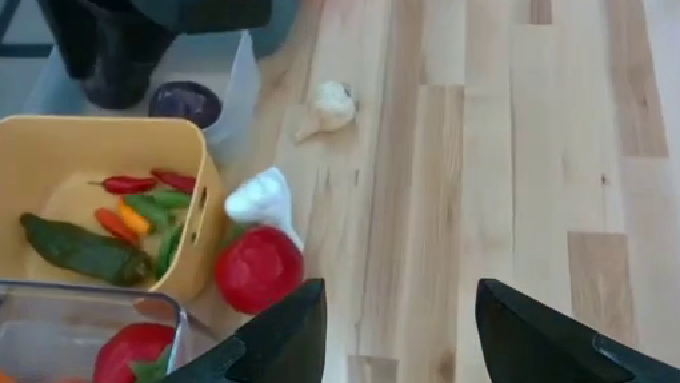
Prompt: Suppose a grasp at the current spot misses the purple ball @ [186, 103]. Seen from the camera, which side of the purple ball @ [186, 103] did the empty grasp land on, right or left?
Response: right

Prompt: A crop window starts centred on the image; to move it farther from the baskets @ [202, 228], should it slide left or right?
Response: right

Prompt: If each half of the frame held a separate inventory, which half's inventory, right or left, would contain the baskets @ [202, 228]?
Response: left

